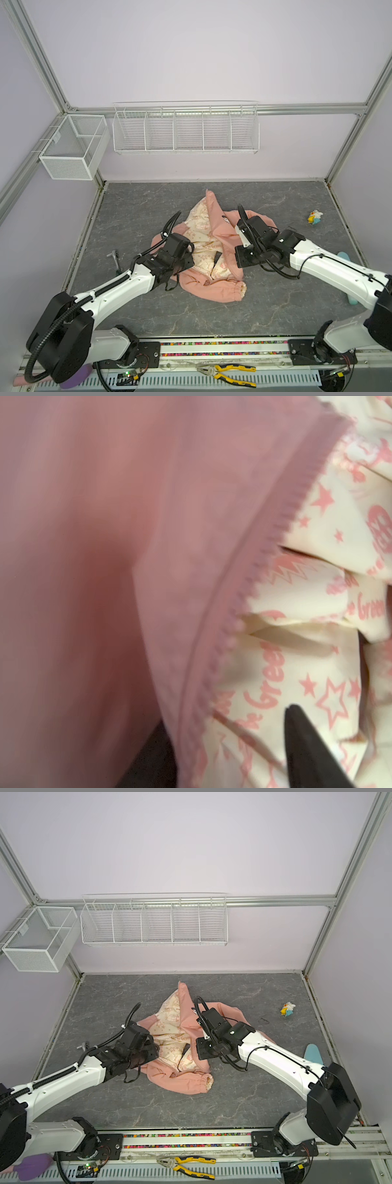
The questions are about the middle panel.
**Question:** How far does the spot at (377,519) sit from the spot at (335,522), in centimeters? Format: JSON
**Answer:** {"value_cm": 2.7}

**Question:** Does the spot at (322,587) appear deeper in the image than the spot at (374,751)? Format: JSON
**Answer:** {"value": false}

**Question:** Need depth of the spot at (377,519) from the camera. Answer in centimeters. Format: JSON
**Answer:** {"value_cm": 11.4}

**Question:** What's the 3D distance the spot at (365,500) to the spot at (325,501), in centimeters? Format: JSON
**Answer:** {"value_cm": 2.6}

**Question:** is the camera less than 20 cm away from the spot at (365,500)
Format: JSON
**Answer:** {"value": true}

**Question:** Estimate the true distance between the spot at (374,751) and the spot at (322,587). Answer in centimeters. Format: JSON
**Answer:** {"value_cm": 10.6}

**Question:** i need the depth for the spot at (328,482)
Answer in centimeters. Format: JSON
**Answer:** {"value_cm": 11.0}

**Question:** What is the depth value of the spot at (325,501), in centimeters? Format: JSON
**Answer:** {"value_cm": 10.9}

